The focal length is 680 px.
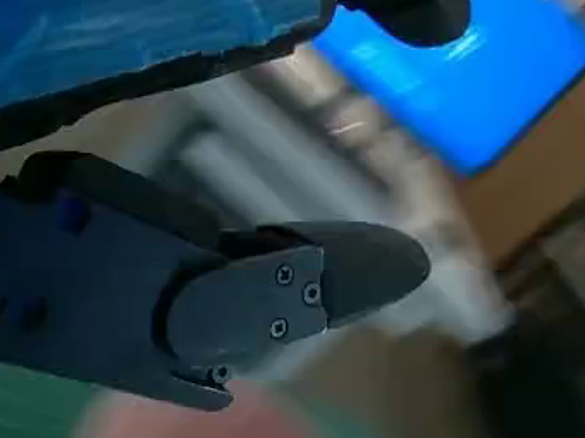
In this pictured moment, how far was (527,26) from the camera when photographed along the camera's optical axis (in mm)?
1317

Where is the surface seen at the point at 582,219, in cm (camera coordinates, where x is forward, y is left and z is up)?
(345.8, -152.8, 0.0)

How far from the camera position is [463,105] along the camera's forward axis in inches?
54.52

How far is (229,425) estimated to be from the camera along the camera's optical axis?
0.39m

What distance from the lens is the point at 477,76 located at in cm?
136.0

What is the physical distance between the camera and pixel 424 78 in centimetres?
137.1

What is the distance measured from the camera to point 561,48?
4.359 feet

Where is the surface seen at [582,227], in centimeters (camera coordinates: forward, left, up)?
(342.8, -151.5, -4.5)

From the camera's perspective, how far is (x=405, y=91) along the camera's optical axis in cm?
138.7

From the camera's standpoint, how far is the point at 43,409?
1.342 feet

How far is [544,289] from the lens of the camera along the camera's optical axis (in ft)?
11.16

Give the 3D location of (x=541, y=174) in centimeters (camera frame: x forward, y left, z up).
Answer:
(374.5, -141.2, 25.4)
